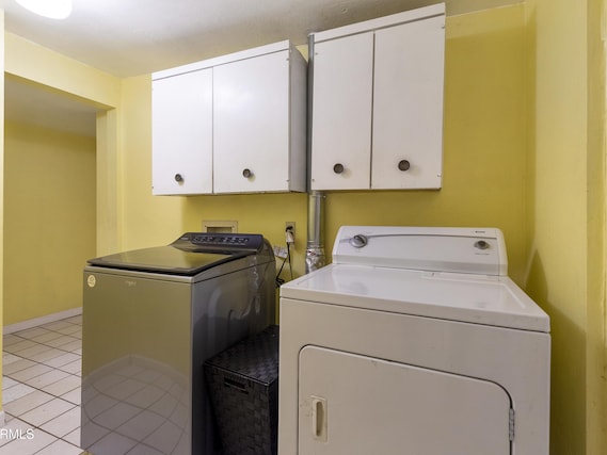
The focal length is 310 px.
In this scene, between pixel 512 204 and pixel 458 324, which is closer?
pixel 458 324

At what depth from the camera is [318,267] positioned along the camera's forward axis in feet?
5.70

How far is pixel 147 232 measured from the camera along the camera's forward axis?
2394mm

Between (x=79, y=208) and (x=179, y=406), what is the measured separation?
11.8 feet

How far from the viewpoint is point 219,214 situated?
215cm

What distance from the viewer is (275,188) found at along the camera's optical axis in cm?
161

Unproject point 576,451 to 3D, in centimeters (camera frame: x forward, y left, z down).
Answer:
(96, -83, 68)

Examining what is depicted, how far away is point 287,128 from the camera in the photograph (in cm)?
158

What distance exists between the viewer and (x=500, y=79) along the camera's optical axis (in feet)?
5.06

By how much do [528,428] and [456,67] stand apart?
1589 mm

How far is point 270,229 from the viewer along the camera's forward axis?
1.99m

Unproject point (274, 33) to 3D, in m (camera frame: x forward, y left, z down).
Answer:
(1.81, 0.17, -1.13)

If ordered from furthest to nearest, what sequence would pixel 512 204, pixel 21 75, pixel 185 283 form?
1. pixel 21 75
2. pixel 512 204
3. pixel 185 283

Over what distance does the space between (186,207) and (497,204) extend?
195 centimetres

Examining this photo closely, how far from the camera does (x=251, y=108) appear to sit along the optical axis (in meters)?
1.65

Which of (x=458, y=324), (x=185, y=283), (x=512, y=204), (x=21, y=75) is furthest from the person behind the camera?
(x=21, y=75)

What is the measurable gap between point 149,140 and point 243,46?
1018mm

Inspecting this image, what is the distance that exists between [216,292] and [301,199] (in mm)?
779

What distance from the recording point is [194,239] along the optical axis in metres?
2.05

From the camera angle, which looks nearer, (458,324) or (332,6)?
(458,324)

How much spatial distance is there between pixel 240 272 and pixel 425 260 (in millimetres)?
895

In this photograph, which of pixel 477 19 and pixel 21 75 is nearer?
pixel 477 19

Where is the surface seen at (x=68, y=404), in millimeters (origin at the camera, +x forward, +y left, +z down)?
(2022, 1549, 1167)
